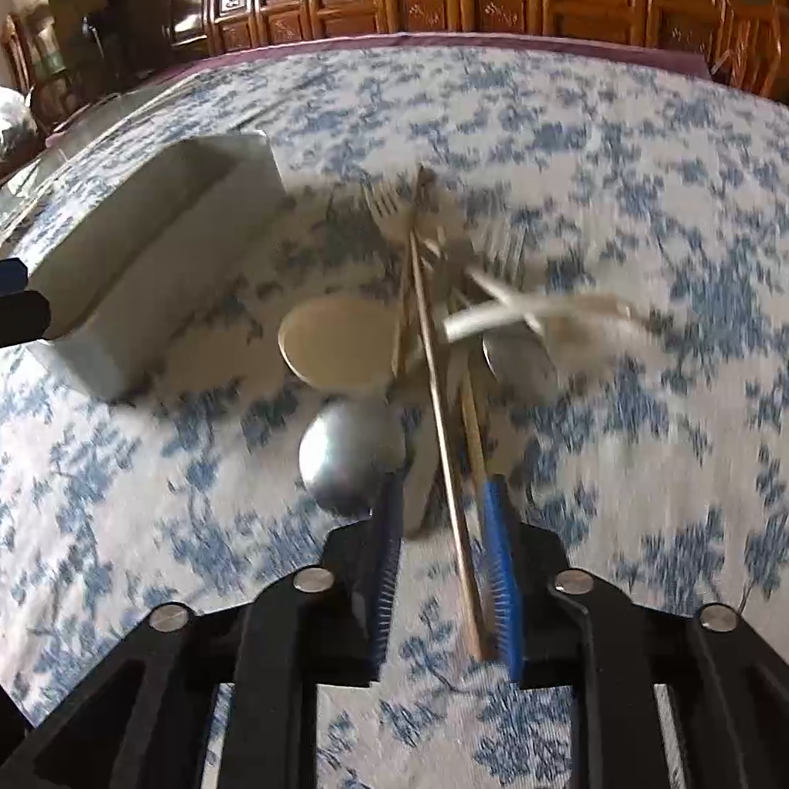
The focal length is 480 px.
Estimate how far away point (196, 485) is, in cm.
19.4
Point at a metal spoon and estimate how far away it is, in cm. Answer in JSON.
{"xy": [353, 446], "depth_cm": 18.5}
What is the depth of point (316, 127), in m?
0.414
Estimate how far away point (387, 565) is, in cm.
8.7
